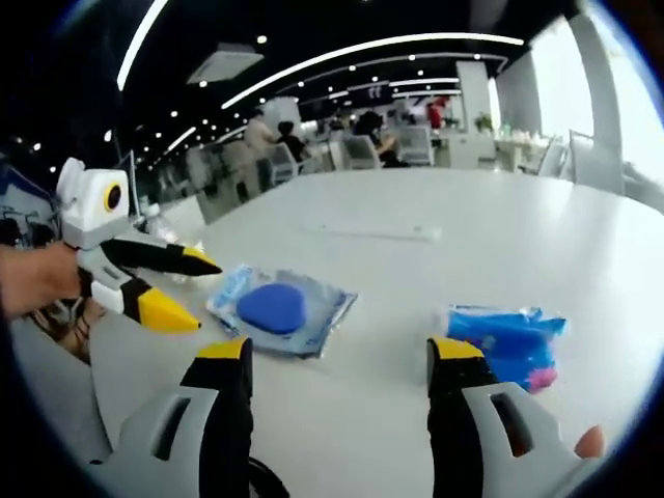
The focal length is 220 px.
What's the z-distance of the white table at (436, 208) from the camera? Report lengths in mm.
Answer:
~476mm.
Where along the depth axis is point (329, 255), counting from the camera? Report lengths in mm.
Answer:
~385mm.
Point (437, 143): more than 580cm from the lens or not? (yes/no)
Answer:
No.
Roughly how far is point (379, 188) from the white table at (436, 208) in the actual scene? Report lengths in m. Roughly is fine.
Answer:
~0.25m.
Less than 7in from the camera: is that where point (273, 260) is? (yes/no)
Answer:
No.
